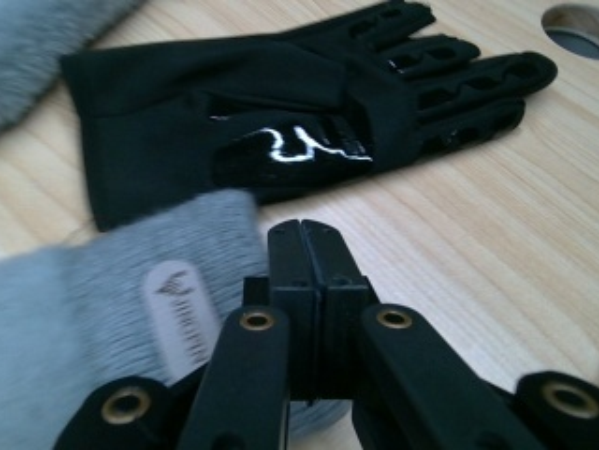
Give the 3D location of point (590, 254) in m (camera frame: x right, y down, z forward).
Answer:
(0.114, 0.011, 0.170)

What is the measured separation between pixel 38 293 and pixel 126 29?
0.502 feet

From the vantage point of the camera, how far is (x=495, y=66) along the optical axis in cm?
19.9

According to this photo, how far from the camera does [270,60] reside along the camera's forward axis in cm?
18.8

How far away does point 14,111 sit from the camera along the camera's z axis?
168 mm

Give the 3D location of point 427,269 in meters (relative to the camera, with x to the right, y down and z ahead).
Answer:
(0.048, 0.017, 0.159)

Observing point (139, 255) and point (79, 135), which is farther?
point (79, 135)

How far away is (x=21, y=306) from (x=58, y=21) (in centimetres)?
13.3

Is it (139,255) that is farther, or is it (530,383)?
(139,255)

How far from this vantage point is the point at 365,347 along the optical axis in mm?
68

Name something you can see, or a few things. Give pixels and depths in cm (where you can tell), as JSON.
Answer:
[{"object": "black glove", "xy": [281, 122], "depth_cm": 16.7}, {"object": "labelled cuff", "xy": [178, 302]}]

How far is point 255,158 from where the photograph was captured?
0.515ft

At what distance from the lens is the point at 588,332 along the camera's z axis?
0.503ft

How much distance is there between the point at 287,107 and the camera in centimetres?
17.6

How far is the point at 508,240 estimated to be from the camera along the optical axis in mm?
169

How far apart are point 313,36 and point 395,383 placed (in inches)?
7.42
